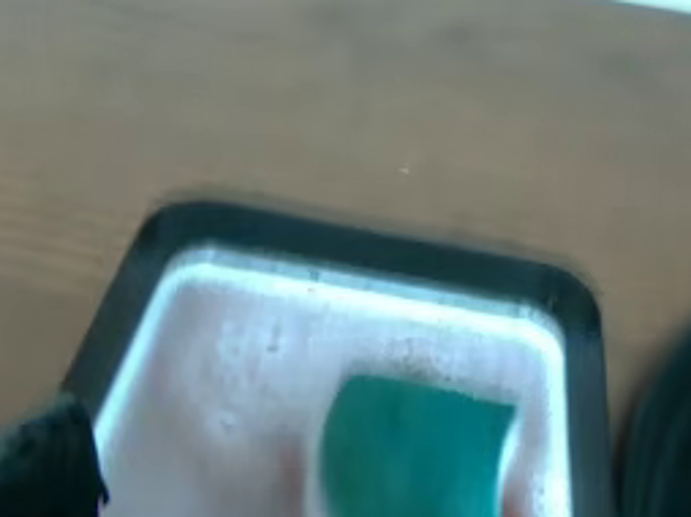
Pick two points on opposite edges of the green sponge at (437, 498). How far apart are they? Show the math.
Real span ≈ 5.5 cm
Endpoints: (330, 512), (497, 491)
Span in pixels = √((497 - 330)² + (512 - 491)²) = 168 px
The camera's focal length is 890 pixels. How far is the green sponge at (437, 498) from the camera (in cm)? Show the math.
Distance = focal length × real span / span in pixels = 890 × 5.5 / 168 = 29.1 cm
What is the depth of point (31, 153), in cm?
42.2
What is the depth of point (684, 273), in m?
0.441
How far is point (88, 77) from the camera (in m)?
0.475
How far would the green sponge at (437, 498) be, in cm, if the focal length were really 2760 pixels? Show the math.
Distance = focal length × real span / span in pixels = 2760 × 5.5 / 168 = 90.4 cm
